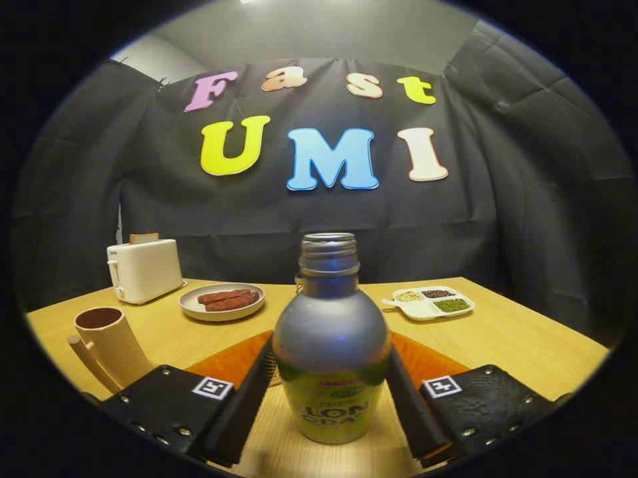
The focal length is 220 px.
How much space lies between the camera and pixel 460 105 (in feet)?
2.23

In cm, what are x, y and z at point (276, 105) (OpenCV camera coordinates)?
(-19.1, -65.8, 75.2)

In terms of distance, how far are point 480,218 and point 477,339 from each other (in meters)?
0.60

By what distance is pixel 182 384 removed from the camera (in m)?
0.06

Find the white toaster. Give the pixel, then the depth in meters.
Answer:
(143, 269), 0.421 meters

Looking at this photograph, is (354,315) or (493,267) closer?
(354,315)

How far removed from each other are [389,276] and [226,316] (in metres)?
0.55

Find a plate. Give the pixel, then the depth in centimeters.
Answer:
(222, 304), 40.3 centimeters

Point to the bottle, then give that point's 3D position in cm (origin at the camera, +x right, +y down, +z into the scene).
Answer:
[331, 358], at (0.5, 6.1, 8.4)

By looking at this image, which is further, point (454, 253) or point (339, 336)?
point (454, 253)

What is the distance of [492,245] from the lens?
0.63m

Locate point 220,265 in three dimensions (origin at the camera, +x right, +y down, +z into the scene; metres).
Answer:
(-0.367, 0.111, 0.751)

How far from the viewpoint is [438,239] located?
68.0 cm

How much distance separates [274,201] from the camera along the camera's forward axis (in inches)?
29.25

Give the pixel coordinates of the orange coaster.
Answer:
(427, 362)

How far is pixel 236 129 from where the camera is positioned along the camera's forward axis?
0.76 meters

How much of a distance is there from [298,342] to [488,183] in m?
0.92

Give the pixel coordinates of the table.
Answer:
(518, 338)

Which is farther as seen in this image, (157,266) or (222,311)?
(157,266)

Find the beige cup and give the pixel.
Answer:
(107, 345)

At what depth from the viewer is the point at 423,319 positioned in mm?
342

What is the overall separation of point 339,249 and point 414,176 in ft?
2.46

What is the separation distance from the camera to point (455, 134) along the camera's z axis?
2.300 ft
